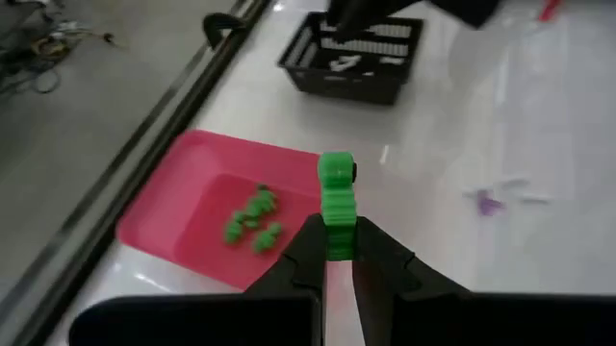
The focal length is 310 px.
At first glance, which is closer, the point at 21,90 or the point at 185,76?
the point at 185,76

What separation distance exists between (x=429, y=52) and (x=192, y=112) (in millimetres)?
330

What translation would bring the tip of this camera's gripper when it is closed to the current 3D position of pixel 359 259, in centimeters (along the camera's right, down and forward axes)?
(0.4, 0.5, -1.9)

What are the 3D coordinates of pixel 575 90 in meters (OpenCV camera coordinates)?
(0.296, -0.095, 0.345)

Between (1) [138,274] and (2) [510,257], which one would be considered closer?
(2) [510,257]

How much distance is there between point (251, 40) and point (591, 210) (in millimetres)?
476

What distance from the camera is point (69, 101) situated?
1.896 metres

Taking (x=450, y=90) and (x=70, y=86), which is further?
(x=70, y=86)

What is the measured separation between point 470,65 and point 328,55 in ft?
0.604

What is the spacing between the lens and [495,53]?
39.3 centimetres

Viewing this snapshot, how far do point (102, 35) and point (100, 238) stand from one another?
2554mm

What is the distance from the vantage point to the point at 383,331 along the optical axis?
0.073 metres

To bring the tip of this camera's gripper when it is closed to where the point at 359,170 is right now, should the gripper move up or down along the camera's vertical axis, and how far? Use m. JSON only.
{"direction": "up", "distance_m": 0.025}

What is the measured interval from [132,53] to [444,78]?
2.258 meters

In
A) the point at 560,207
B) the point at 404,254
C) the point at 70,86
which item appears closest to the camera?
the point at 404,254

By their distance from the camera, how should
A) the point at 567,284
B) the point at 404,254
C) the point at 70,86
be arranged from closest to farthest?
the point at 404,254
the point at 567,284
the point at 70,86

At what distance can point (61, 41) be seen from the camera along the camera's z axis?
2.265 meters

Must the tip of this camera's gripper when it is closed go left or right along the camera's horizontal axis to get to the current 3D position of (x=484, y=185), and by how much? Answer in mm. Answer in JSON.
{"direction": "right", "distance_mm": 160}

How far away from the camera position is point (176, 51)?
6.492ft

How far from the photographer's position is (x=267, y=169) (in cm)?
32.1

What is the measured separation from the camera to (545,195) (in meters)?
0.290

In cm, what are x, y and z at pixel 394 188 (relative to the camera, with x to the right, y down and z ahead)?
(8.5, 1.3, 32.0)

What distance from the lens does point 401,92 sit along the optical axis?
1.263ft

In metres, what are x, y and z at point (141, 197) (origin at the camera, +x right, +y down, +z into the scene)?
(-0.154, 0.020, 0.281)

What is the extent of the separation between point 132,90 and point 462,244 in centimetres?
205.0

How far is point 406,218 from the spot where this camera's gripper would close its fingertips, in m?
0.209

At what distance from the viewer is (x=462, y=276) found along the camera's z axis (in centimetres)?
26.6
